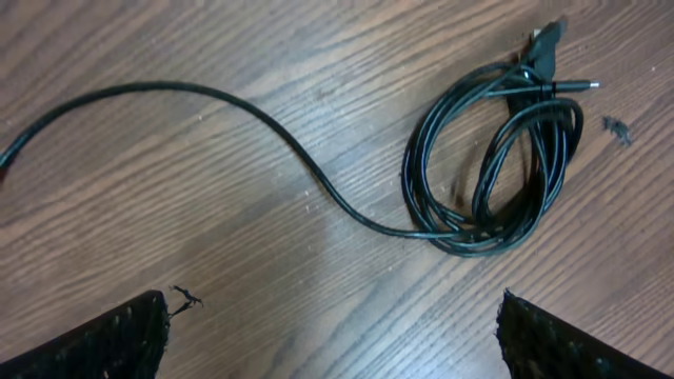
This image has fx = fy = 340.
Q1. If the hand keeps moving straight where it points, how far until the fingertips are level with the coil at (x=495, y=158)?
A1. 4.7 in

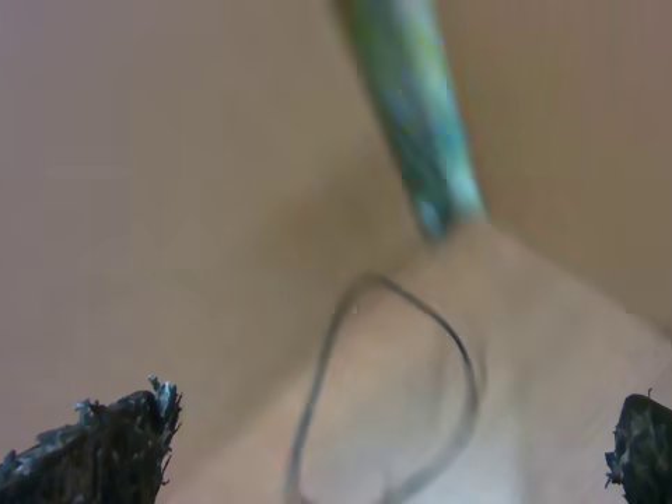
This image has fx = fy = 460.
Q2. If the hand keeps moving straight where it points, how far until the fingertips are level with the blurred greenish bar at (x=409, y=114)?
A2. 13.4 in

